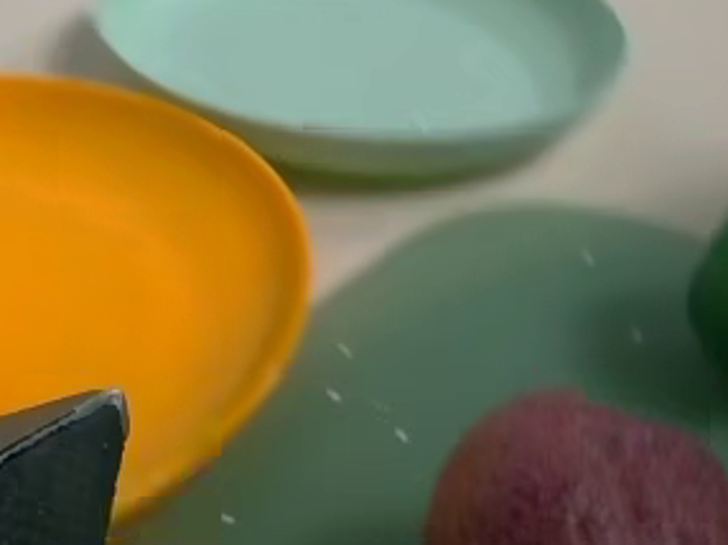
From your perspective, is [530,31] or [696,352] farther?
[530,31]

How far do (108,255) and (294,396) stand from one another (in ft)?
0.236

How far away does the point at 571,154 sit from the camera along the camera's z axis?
337 mm

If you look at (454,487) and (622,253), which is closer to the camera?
(454,487)

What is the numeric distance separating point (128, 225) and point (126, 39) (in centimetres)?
10.5

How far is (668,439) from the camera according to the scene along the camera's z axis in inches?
6.19

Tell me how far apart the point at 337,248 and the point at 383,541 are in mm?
106

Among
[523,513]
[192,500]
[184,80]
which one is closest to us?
[523,513]

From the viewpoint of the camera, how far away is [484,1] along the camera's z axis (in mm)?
420

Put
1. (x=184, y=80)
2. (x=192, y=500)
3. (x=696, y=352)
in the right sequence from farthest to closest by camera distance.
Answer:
(x=184, y=80)
(x=696, y=352)
(x=192, y=500)

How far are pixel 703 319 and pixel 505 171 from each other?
111 millimetres

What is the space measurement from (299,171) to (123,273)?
0.244 feet

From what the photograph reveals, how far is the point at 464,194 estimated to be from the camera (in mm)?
310

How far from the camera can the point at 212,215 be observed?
10.93 inches

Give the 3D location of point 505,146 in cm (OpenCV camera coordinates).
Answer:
(4.4, -3.9, 31.3)

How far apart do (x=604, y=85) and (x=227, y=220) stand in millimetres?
141

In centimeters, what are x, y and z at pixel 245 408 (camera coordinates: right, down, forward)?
(-2.3, 2.7, 20.0)

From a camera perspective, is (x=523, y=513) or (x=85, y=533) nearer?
(x=85, y=533)

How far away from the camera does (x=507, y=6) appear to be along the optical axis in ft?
1.362

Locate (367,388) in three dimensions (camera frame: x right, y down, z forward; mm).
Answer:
(1, 27, 234)

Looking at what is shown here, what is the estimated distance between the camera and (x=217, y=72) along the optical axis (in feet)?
1.171

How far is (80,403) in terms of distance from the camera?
91mm

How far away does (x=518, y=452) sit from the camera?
149 millimetres
